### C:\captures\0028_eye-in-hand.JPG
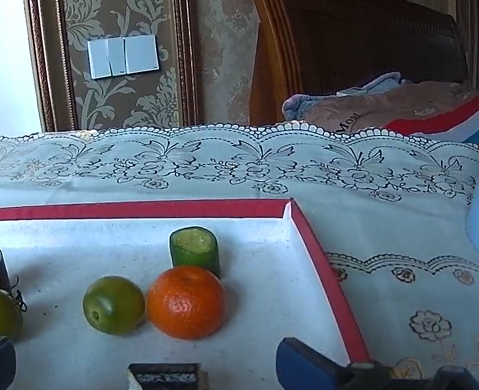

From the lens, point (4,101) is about 0.779 m away.
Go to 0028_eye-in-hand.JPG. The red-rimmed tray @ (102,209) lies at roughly 0.303 m from the camera.
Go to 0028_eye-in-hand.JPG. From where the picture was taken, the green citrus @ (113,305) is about 0.207 m away.
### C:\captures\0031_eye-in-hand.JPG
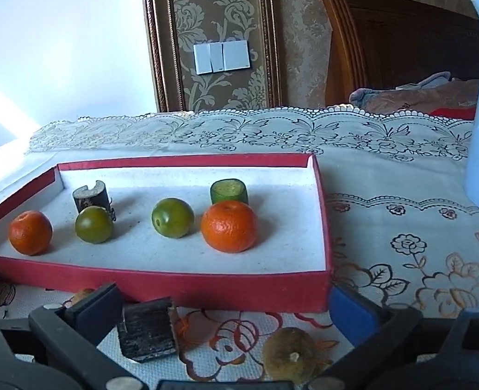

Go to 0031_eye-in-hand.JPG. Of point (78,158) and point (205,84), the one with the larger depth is point (205,84).
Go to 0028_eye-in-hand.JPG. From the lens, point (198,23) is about 1.072 m away.
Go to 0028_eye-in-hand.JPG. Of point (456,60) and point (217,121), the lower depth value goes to point (217,121).
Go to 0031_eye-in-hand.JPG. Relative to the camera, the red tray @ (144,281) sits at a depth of 0.200 m.
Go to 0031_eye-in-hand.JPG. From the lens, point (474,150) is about 0.299 m away.
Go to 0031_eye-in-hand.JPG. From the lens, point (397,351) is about 0.069 m away.
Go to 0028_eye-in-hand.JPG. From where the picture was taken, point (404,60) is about 1.652 m away.
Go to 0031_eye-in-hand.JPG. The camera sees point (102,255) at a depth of 0.270 m.
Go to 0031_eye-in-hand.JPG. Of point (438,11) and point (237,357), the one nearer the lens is point (237,357).
